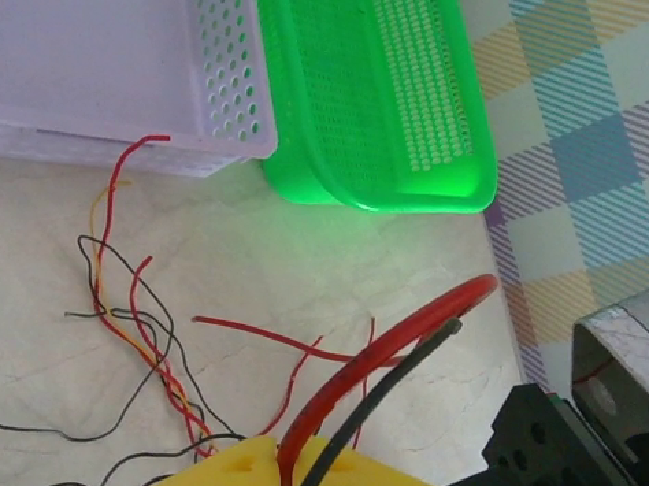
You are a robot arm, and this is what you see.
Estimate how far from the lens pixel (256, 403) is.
41.1 centimetres, roughly.
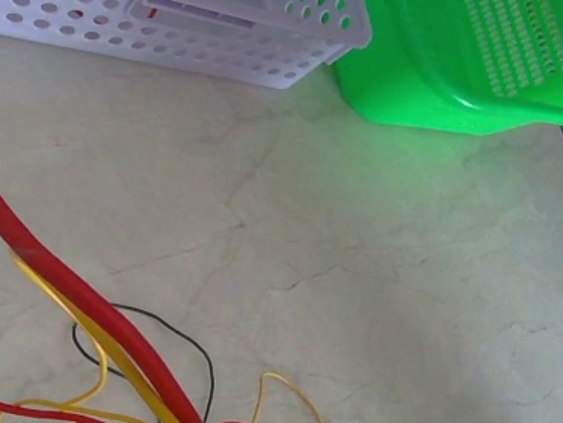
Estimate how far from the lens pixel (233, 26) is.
34.8 centimetres, roughly.
